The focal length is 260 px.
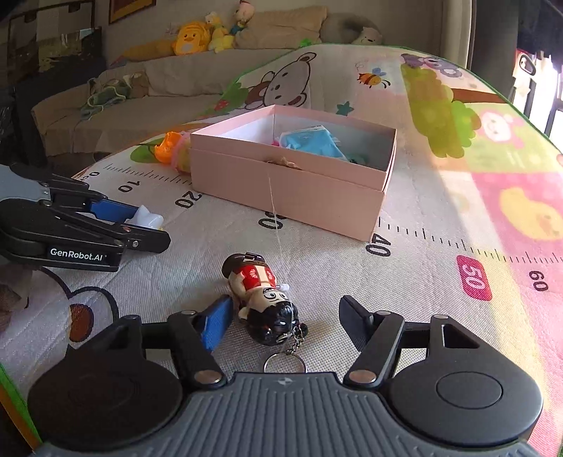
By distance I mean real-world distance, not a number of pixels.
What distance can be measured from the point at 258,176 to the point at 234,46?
4.474 feet

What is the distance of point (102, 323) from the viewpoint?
0.142 metres

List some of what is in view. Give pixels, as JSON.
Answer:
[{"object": "beige sofa", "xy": [169, 94]}]

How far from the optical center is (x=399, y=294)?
0.184 metres

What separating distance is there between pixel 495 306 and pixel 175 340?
242 millimetres

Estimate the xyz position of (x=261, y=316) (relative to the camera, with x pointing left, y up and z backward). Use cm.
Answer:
(1.1, -3.8, -12.0)

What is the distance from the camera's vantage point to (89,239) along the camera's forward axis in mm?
127

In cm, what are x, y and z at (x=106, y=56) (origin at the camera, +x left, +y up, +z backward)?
(171.1, 173.3, -161.9)

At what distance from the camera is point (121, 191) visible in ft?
0.927

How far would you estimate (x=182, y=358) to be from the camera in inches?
2.46

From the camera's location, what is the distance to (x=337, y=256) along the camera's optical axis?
214 mm

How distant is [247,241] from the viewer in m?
0.223

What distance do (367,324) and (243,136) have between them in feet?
1.014

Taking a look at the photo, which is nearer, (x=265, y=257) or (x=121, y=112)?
(x=265, y=257)

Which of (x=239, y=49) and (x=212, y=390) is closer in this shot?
(x=212, y=390)

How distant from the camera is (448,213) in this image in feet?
0.931

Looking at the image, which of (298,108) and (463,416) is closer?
(463,416)

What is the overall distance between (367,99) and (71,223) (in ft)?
1.919
